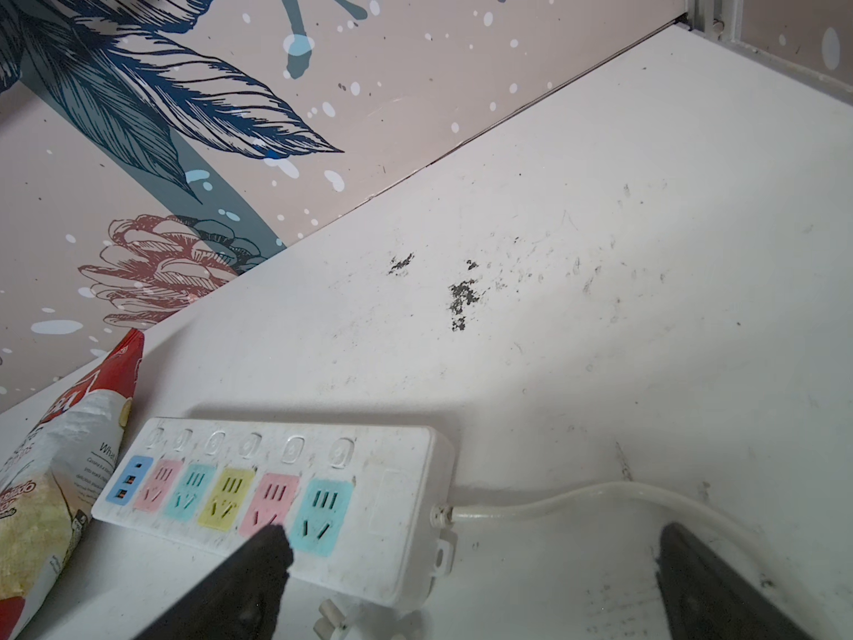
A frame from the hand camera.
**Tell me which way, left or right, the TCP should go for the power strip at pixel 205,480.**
left

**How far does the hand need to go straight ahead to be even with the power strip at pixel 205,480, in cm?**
12.5 cm

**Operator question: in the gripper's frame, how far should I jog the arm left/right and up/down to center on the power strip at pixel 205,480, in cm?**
left 18.0 cm, down 11.5 cm

